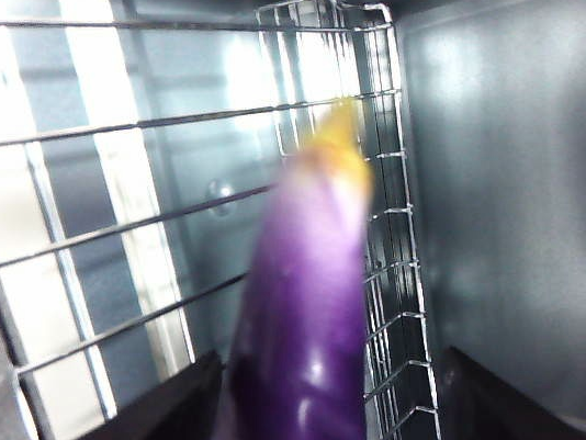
Straight-line range from the fingertips to the oven at (508, 183): 0.167 meters.
The vertical component of the eggplant at (302, 358)'s offset from the gripper axis, in the wrist image, is 0.008 meters up.
In camera coordinates, the eggplant at (302, 358) has a depth of 0.112 meters.
